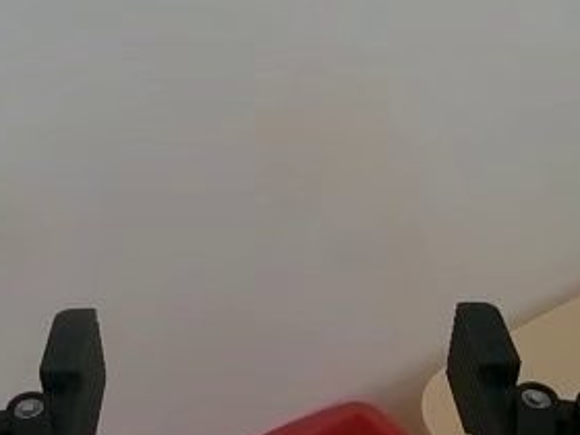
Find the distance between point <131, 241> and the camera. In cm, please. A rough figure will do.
36 centimetres

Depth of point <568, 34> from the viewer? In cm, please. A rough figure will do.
45 centimetres

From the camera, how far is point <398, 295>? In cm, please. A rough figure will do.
48 centimetres

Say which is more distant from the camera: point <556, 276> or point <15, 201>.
Point <556, 276>

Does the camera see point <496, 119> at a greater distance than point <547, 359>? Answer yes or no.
No

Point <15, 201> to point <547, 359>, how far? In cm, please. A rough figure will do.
38 centimetres

